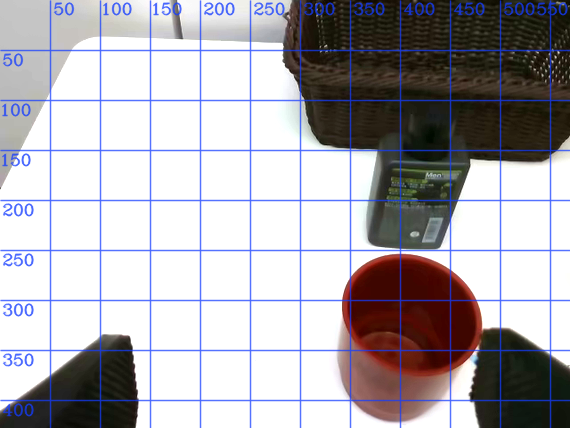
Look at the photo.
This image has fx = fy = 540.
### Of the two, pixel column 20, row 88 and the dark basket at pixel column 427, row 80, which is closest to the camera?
dark basket at pixel column 427, row 80

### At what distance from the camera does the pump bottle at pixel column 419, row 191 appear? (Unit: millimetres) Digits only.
395

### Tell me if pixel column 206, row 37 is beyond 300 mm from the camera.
yes

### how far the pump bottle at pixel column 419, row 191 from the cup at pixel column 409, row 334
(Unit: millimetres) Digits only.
104

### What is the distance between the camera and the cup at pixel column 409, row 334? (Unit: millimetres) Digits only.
391

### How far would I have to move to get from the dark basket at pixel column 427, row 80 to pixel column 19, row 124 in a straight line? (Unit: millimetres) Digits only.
673

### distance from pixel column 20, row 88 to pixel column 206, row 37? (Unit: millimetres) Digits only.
305

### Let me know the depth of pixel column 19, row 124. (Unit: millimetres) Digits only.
854

